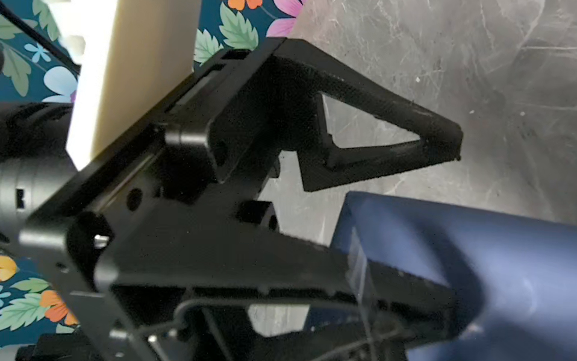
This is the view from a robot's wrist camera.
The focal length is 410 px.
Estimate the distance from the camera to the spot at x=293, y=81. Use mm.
about 168 millimeters
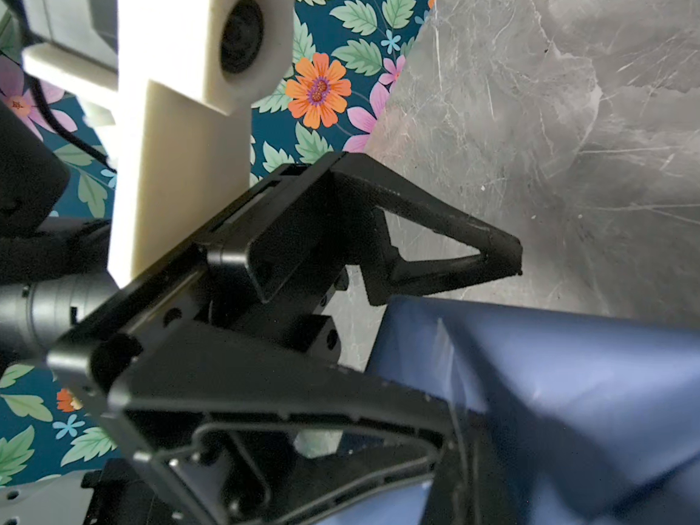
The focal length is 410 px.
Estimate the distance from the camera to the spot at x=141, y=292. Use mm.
about 132 millimeters
